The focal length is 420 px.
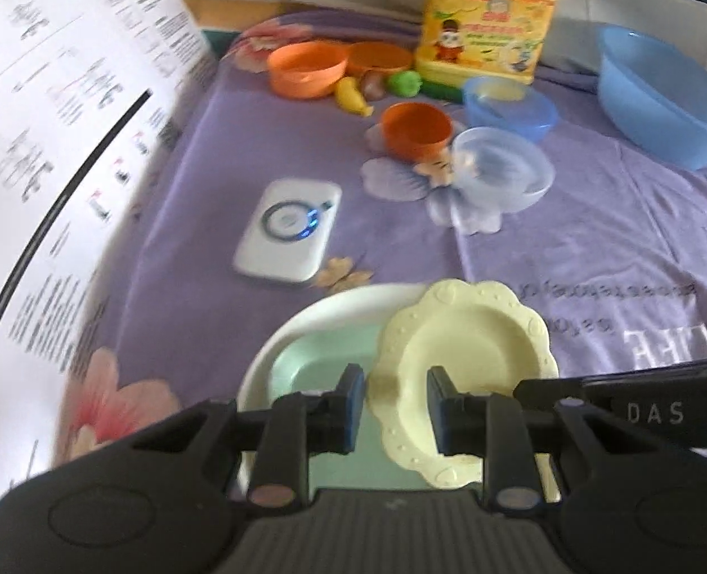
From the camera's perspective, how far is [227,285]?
0.289m

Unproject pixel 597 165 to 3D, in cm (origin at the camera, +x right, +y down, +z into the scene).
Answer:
(27.2, -13.6, 39.6)

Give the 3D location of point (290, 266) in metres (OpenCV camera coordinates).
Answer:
(-0.043, -0.014, 0.282)

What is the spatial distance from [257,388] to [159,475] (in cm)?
16.7

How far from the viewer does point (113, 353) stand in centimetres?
25.8

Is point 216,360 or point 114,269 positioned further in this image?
point 114,269

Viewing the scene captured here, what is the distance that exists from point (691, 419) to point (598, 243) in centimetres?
29.3

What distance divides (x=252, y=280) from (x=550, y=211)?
0.264 meters

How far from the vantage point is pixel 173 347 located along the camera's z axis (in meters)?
0.262

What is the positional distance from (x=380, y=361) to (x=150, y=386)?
0.554ft

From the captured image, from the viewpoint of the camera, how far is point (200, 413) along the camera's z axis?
0.091 meters

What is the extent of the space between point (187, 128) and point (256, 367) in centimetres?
30.7

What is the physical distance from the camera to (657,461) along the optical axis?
57 millimetres

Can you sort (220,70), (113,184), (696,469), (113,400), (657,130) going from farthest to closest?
(220,70) → (657,130) → (113,184) → (113,400) → (696,469)

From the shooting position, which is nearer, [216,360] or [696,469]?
[696,469]

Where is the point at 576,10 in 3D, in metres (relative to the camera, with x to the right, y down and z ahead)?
(0.325, -0.415, 0.457)

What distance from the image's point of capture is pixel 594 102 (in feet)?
1.607

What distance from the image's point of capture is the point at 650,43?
44.6 cm

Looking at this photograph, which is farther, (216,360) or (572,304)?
(572,304)

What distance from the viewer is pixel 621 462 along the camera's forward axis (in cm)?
6.0

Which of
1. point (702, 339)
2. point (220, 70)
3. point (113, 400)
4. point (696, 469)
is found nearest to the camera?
point (696, 469)

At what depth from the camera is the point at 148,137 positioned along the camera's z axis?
1.280ft

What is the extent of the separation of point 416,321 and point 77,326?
0.267 m
